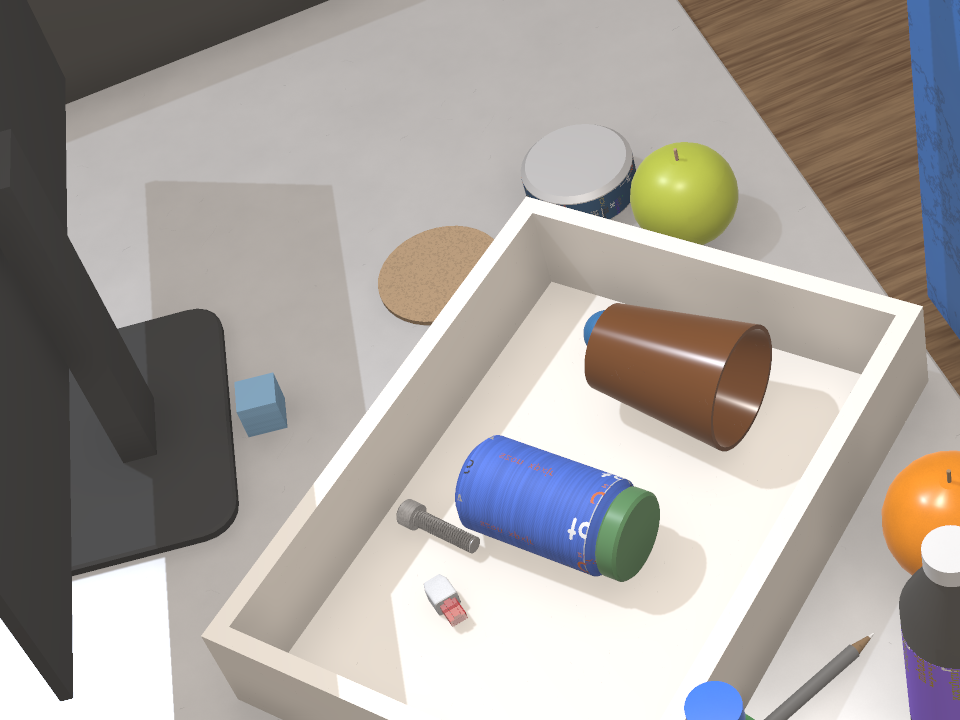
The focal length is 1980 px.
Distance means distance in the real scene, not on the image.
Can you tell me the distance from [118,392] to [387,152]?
341mm

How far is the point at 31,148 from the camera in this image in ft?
4.570

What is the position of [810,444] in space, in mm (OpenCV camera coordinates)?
(217, 56, 1300)

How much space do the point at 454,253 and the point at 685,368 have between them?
11.06 inches

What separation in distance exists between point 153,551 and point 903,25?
5.214ft

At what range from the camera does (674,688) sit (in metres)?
1.203

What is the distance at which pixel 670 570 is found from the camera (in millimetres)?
1260

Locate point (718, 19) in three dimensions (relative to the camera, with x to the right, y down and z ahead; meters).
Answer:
(0.326, -0.465, 2.704)

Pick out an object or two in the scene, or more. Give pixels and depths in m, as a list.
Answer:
- bolt (434, 526): 1.306 m
- plug (445, 599): 1.266 m

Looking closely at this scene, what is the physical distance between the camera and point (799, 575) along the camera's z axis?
1203 millimetres

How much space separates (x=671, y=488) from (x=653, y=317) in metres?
0.113

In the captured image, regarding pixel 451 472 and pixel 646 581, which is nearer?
pixel 646 581

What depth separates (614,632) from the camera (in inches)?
48.76

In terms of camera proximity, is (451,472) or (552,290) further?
(552,290)

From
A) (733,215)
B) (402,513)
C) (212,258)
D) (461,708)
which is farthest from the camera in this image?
(212,258)

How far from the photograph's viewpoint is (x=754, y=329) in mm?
1293

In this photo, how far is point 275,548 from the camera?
1.248m

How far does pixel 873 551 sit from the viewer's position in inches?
48.80
